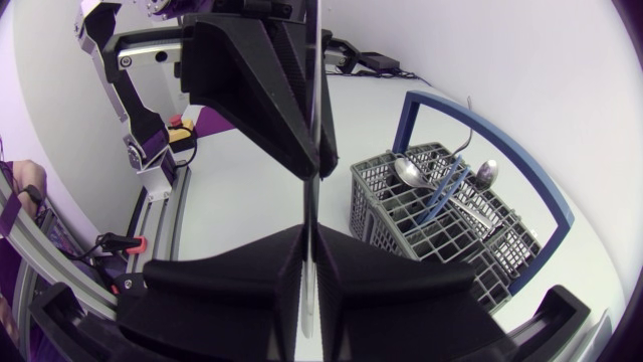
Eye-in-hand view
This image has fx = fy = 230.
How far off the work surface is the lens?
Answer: approximately 0.291 metres
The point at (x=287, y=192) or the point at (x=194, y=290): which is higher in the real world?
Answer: the point at (x=194, y=290)
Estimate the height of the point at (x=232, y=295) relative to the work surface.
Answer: approximately 0.250 metres
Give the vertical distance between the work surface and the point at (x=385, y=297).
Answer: approximately 0.245 metres
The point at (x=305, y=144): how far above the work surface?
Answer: approximately 0.250 metres
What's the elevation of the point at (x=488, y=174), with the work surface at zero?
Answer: approximately 0.143 metres
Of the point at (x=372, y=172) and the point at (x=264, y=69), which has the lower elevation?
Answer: the point at (x=372, y=172)
